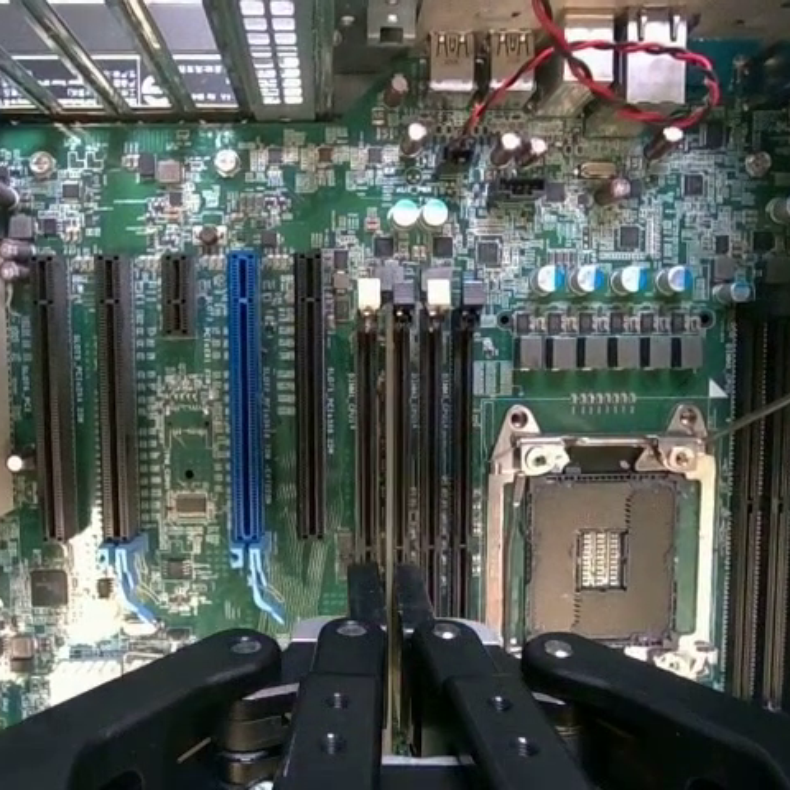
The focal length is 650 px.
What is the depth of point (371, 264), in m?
0.210
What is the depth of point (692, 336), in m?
0.207
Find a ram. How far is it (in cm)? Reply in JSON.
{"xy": [392, 446], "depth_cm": 21.1}
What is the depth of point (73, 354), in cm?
21.0
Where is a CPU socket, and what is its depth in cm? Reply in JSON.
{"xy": [606, 552], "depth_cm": 21.6}
